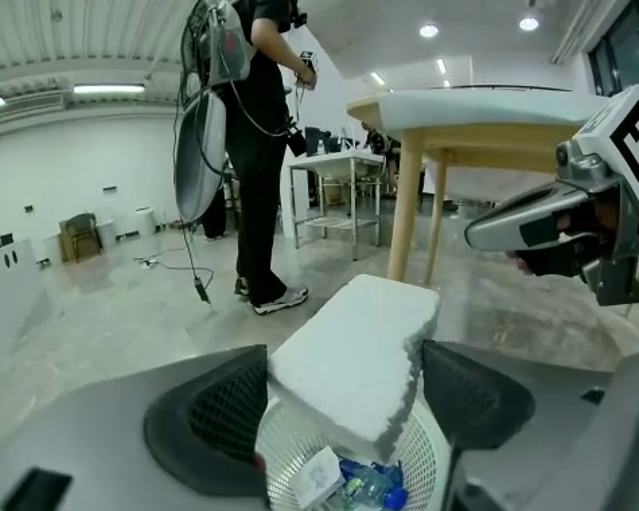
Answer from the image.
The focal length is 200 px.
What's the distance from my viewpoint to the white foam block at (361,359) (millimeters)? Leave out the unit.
80
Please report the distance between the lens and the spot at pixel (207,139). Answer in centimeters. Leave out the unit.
52.7
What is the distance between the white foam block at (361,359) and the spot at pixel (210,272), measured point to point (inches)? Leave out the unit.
64.2
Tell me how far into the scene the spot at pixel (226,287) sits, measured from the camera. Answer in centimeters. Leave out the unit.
123.2
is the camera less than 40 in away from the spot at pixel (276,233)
no
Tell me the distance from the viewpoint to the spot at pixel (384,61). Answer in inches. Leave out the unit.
203.2
